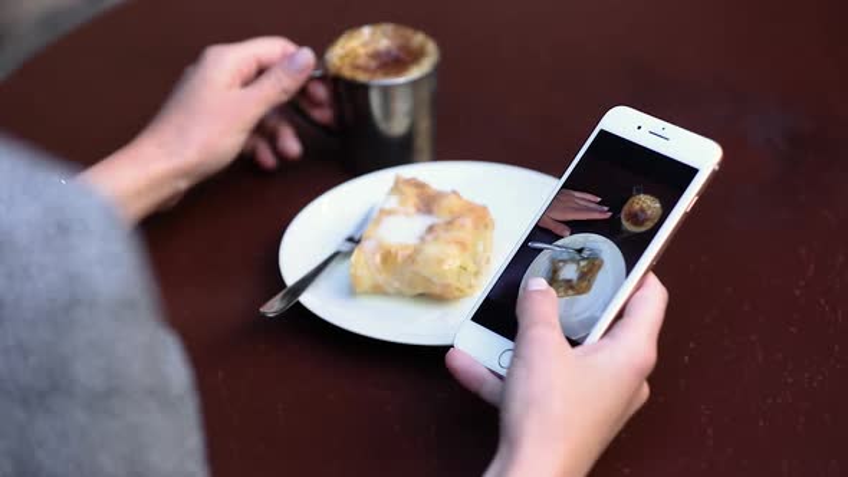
Question: Find out if the white plate at 368,193 is farther than 600 mm from the camera
Format: JSON
Answer: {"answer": true}

Question: If I'm looking through this camera, how far away is the metal coffee cup at 384,95? Answer in mm. Format: JSON
Answer: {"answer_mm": 847}

Question: From where this photo was taken, how far away is point 499,243? Answer in mm. Format: JSON
Answer: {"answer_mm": 818}

Question: Please report the distance between the lens and point 250,104. Answer in mm. Format: JSON
Answer: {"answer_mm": 894}

